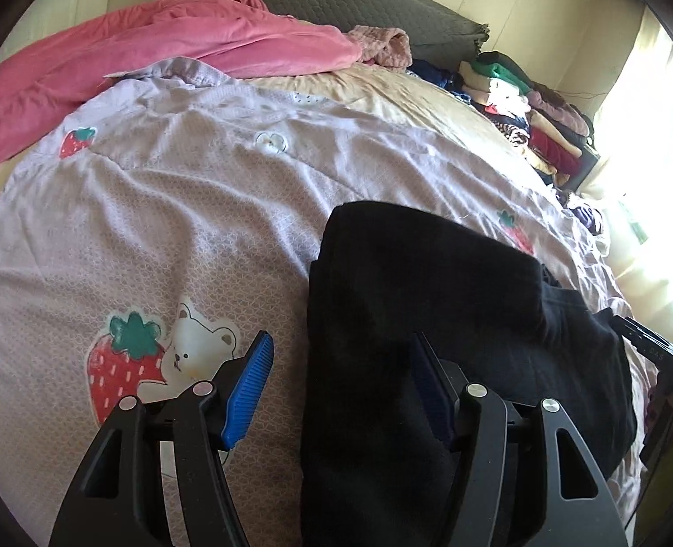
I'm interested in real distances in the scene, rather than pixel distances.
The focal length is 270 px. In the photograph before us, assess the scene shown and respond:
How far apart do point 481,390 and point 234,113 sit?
0.33 m

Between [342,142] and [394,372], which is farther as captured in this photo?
[342,142]

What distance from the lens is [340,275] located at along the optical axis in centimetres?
13.3

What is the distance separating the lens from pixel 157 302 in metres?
0.12

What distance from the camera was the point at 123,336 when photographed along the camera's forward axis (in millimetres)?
106

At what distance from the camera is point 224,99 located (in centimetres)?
28.4

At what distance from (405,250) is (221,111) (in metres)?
0.27

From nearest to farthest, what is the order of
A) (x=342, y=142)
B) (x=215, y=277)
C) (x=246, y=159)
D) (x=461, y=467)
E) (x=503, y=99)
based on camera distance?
(x=461, y=467) < (x=215, y=277) < (x=246, y=159) < (x=342, y=142) < (x=503, y=99)

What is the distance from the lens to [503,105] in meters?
1.08

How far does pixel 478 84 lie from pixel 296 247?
5.624 ft

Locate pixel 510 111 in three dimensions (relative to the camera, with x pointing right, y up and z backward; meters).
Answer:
(0.979, 0.907, -1.077)

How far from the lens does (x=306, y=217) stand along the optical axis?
0.611ft

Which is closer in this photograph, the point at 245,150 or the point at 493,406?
the point at 493,406

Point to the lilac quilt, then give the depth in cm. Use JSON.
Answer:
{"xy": [162, 220], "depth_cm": 15.1}

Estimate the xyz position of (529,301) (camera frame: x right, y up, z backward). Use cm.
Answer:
(12.8, -1.9, -14.5)

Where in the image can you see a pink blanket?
(162, 48)

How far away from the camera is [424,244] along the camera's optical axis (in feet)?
0.47

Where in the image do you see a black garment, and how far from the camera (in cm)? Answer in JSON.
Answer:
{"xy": [426, 290], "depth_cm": 13.8}

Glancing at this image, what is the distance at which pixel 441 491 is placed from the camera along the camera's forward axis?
0.08 meters

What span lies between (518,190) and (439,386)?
0.47m
